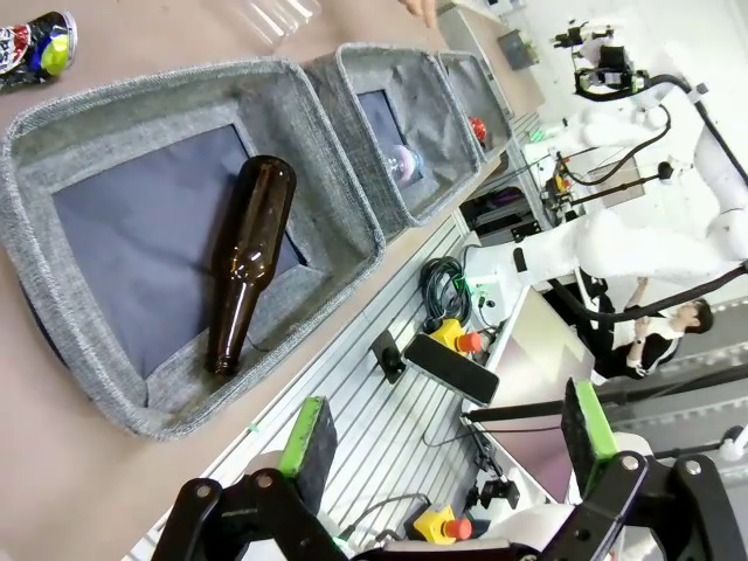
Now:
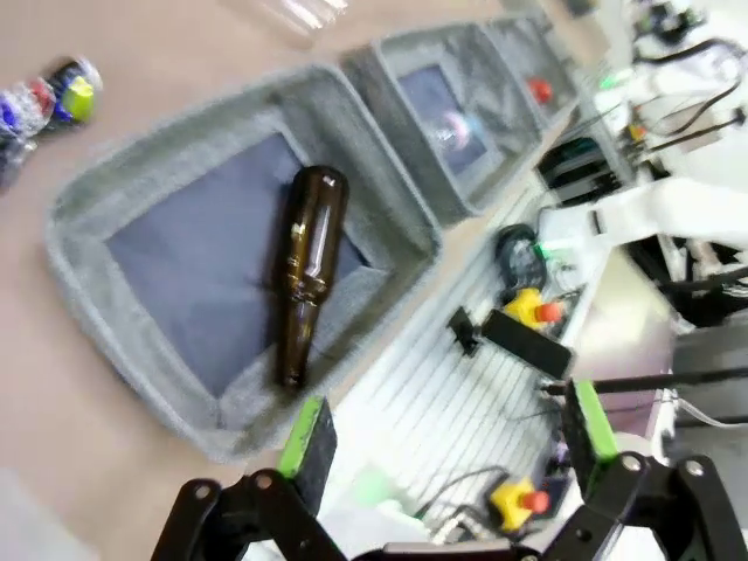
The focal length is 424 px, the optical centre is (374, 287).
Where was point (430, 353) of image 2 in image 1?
[352, 374]
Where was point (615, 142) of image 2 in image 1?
[541, 192]
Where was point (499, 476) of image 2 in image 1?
[420, 503]
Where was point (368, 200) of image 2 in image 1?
[312, 200]
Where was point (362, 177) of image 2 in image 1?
[309, 176]
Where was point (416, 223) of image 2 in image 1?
[359, 224]
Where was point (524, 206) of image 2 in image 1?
[450, 243]
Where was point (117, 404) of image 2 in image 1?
[39, 373]
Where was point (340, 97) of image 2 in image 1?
[298, 95]
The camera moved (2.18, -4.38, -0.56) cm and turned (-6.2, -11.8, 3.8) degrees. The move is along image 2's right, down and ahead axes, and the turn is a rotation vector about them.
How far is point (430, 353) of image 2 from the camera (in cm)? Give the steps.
Match in image 1: (352, 374)
Lens distortion: small
With the camera's turn undone = (352, 374) rotated by (6.2, 11.8, -3.8) degrees = (444, 326)
Disparity in y = 326 - 353 = -27 px
Pixels from centre = 326 - 287 = 39 px
Depth = (focal length * move down - pixels from centre * move ahead) / disparity = (424 * (-4.38) - 39 * (-0.56)) / (-27) = (-1857.12 - (-21.84)) / (-27) = -1835.28 / (-27) = 68.0 cm
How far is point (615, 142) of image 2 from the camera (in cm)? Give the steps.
Match in image 1: (541, 192)
Lens distortion: too large to triangulate
Depth by eye ≈ 155.5 cm
